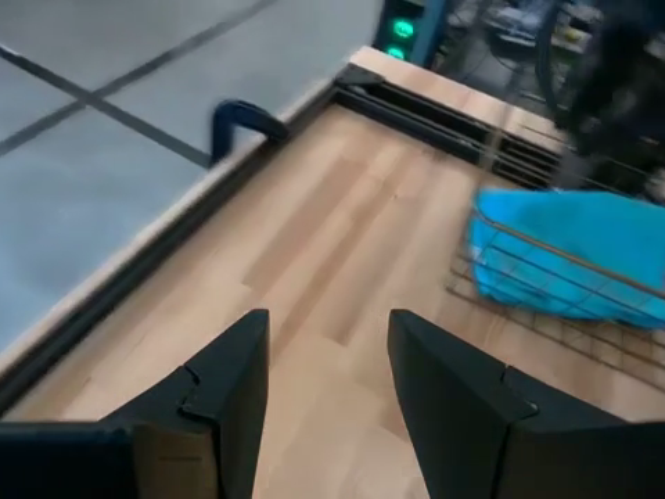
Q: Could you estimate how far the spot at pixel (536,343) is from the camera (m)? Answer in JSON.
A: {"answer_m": 0.418}
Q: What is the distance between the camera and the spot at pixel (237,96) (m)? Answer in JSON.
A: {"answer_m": 1.886}
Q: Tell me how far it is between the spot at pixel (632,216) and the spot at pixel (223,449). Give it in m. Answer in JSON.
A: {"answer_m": 0.500}
